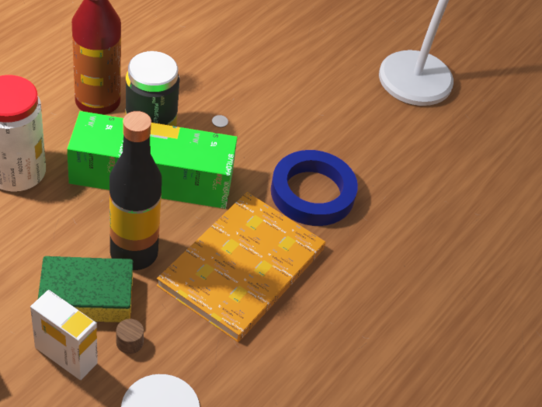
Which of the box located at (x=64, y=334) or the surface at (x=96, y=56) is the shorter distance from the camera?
That's the box located at (x=64, y=334).
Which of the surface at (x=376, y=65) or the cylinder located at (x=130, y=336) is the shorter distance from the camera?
That's the cylinder located at (x=130, y=336).
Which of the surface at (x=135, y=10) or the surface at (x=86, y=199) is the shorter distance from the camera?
That's the surface at (x=86, y=199).
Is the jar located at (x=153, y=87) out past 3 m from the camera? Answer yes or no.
no
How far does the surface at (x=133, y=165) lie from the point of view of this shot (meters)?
Depth: 1.11 m.
